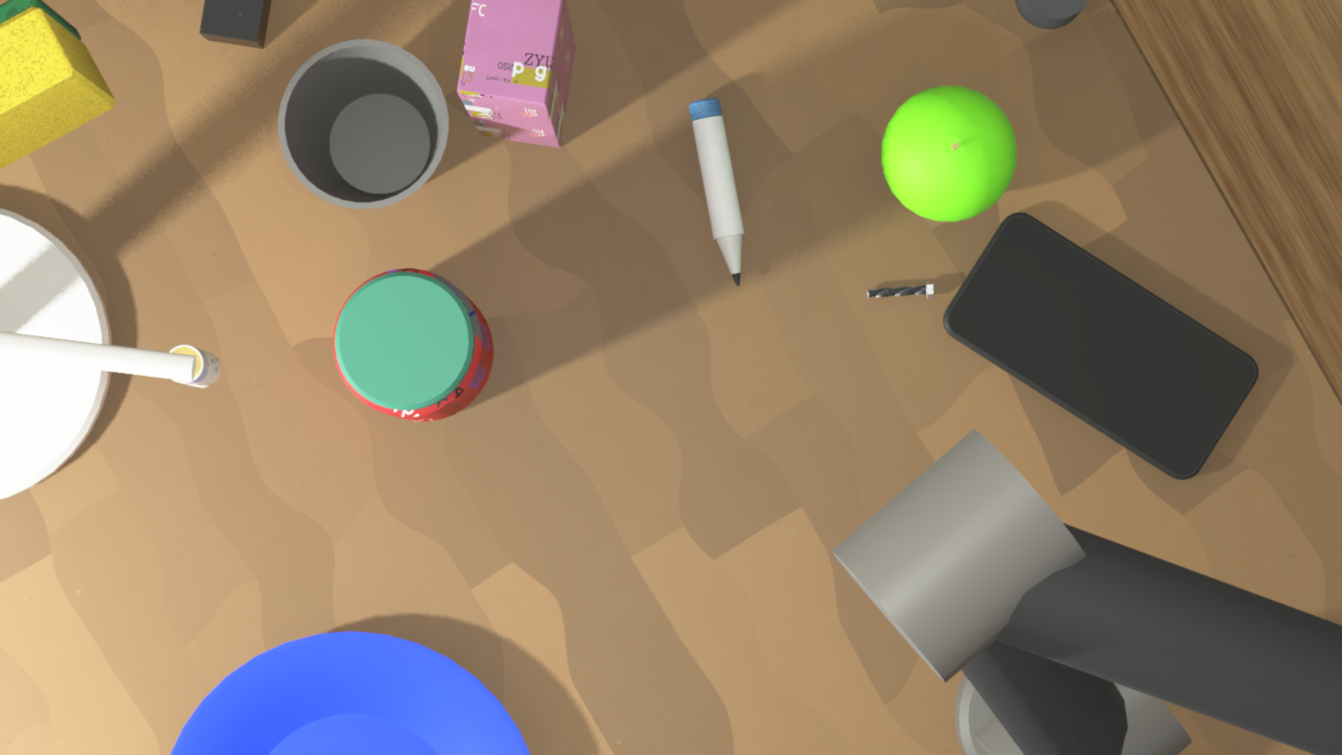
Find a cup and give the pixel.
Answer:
(363, 124)

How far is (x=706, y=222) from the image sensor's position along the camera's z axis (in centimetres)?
164.5

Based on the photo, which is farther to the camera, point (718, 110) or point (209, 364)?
point (718, 110)

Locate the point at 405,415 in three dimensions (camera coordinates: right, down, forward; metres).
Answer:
(-0.117, 0.017, 1.534)

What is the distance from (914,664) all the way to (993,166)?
240 mm

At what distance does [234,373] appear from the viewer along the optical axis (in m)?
1.642

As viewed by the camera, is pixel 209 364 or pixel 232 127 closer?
pixel 209 364

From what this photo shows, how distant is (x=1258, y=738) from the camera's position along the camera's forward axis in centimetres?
163.6

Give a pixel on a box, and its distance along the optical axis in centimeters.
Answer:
[518, 69], 146.4 centimeters

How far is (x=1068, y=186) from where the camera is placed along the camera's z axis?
164.5 cm

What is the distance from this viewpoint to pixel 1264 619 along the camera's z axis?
4.137 ft

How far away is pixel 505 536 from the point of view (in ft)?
5.380

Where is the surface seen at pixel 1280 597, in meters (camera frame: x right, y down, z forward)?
(0.288, 0.104, 1.638)

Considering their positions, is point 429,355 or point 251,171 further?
point 251,171

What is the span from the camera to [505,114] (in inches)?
60.17

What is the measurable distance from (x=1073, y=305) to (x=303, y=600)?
0.390m

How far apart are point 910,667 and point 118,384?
39.8cm

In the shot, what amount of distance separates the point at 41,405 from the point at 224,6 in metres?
0.207

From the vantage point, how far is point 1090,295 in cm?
163.5
